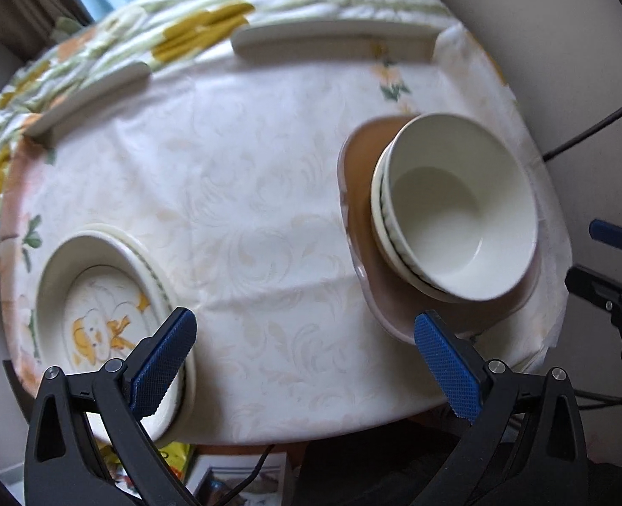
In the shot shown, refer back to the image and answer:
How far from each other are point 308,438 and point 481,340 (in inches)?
7.20

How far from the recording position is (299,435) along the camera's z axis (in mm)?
186

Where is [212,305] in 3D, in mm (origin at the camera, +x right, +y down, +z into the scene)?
(-82, 45, 203)

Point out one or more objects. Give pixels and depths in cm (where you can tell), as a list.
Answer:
- nested cream bowls (454, 215): 17.6 cm
- table (264, 181): 22.2 cm
- brown dish (365, 249)

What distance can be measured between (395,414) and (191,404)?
17.3 centimetres

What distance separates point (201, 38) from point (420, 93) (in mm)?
597

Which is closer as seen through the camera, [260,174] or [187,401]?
[187,401]

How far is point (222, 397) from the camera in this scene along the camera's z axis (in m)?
0.190

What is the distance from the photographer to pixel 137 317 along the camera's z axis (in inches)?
7.68

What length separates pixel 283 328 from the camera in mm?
203

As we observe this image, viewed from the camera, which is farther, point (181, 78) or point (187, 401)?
point (181, 78)

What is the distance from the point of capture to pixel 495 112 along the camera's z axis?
0.655 feet

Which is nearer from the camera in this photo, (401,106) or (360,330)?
(360,330)

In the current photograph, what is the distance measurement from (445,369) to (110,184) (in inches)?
12.71

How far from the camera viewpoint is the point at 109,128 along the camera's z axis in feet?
0.729

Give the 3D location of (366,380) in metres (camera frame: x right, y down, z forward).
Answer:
(0.047, 0.106, 0.196)

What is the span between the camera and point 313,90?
238mm

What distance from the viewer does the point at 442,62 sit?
0.234m
